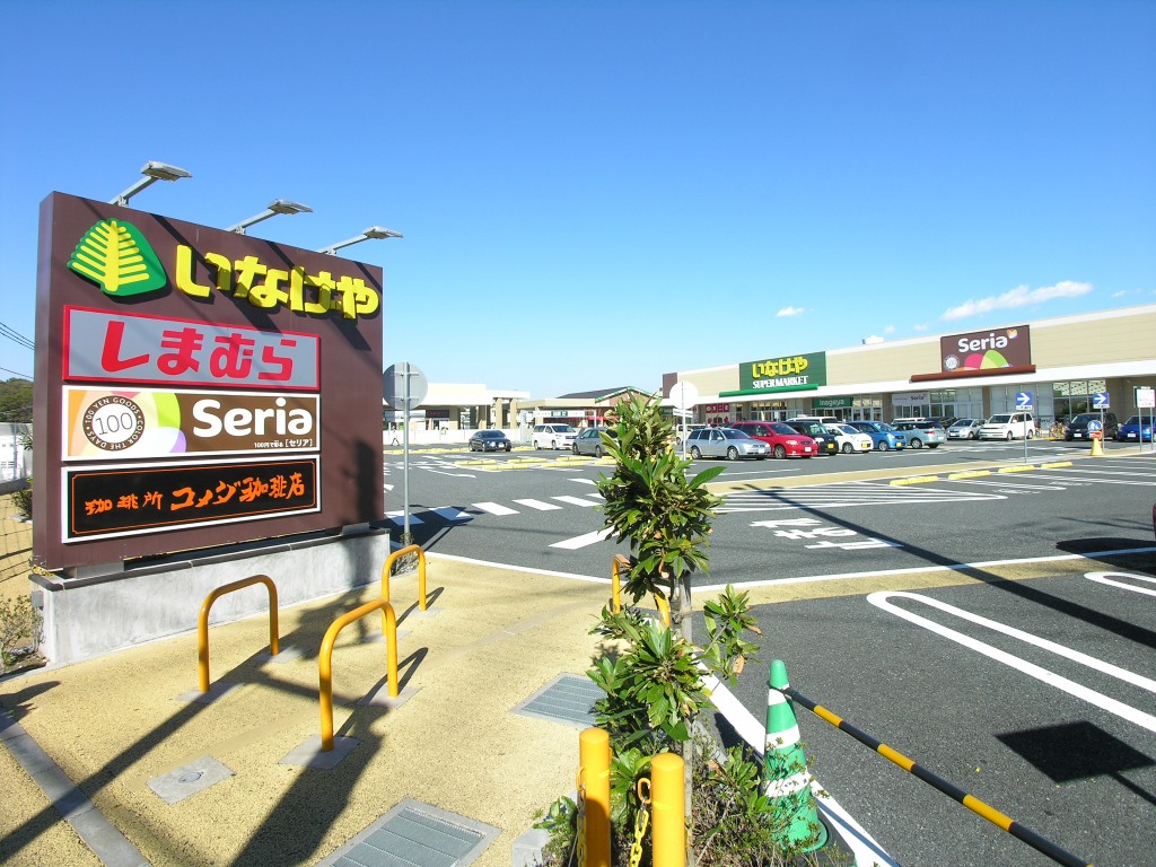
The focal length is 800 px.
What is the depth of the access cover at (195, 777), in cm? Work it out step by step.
Opposite edges: (156, 795), (223, 764)
True span ≈ 34.1 cm
Span in the image = √((223 − 156)² + (795 − 764)²) = 74 px
Depth = focal length × true span / span in the image = 800 × 34.1 / 74 = 368.6 cm
